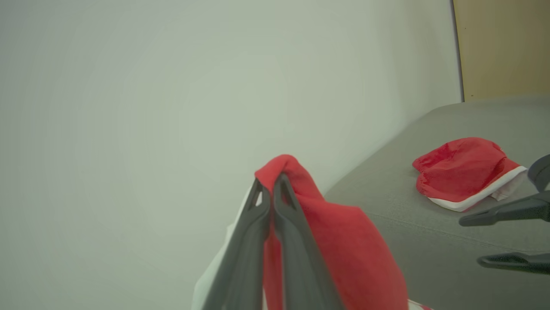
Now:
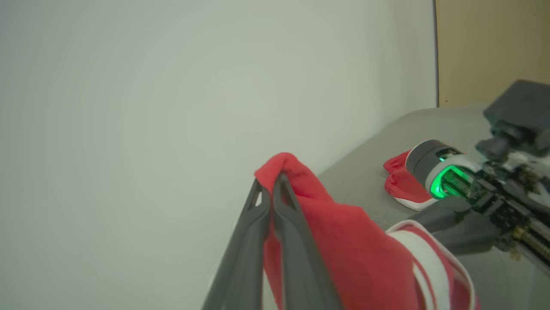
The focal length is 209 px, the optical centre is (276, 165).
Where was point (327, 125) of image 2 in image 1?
[348, 127]
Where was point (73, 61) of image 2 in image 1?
[102, 75]
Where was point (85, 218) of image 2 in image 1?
[115, 225]
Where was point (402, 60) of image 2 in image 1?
[422, 57]
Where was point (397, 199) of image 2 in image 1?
[431, 199]
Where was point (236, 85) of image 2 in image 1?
[255, 90]
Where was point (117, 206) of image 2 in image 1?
[145, 213]
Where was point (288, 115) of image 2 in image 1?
[308, 118]
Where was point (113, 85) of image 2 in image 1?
[139, 96]
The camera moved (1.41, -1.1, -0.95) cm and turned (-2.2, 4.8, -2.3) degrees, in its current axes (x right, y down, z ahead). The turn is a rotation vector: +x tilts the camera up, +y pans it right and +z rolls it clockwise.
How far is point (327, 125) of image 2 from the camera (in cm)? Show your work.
Same point in image 1: (348, 127)
Lens distortion: small
Without the rotation = (348, 127) rotated by (2.2, -4.8, 2.3) degrees = (331, 122)
Parallax in x = 331 - 327 = 4 px, too small to triangulate
Depth by eye ~ 86.5 cm
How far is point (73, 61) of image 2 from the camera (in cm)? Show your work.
Same point in image 1: (102, 75)
Lens distortion: too large to triangulate
Depth by eye ~ 36.0 cm
